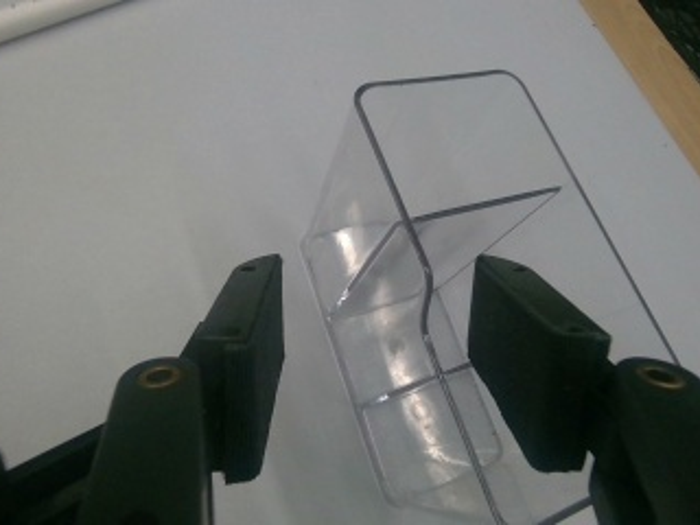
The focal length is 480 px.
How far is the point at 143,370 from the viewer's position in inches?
2.60

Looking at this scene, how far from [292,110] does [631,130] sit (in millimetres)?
227

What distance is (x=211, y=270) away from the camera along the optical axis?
0.208 metres

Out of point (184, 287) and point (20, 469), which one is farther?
point (184, 287)

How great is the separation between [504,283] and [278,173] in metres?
0.168

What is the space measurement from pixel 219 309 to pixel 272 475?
128mm

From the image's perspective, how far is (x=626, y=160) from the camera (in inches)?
12.25

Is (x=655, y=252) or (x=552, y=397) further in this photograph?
(x=655, y=252)

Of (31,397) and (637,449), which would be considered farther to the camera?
(31,397)

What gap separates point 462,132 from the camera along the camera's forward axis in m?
0.172

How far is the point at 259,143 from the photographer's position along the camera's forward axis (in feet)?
0.788

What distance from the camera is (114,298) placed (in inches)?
7.56

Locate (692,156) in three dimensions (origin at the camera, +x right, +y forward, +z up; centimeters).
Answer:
(23.2, 33.4, 7.2)

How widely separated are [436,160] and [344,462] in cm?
12.5

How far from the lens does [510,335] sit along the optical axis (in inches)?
3.38

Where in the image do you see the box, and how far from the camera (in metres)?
(475, 165), 0.177 metres

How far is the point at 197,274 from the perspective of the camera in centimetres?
20.6

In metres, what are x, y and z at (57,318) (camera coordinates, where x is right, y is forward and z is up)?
(-0.117, 0.183, -0.022)
